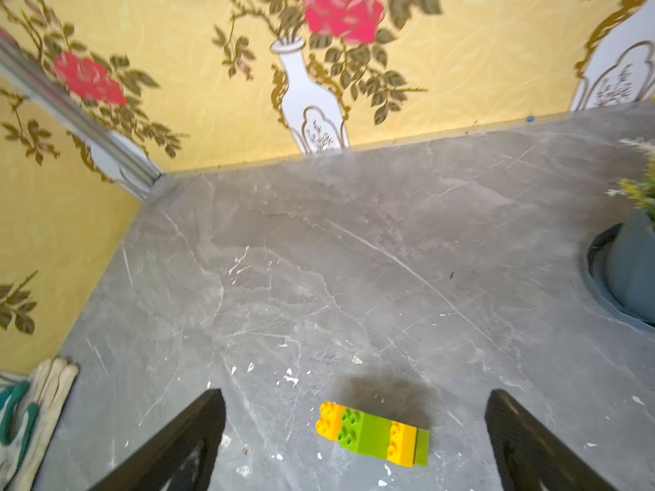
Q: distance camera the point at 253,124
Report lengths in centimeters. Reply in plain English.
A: That's 61.8 centimetres.
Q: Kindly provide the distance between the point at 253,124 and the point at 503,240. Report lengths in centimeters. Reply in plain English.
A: Best guess: 53.9 centimetres.
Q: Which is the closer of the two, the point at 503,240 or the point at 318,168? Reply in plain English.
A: That would be the point at 503,240.
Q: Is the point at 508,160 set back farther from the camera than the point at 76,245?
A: no
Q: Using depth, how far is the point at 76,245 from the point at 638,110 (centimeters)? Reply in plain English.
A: Somewhere around 111.7 centimetres.
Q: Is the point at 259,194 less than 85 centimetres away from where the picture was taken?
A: yes
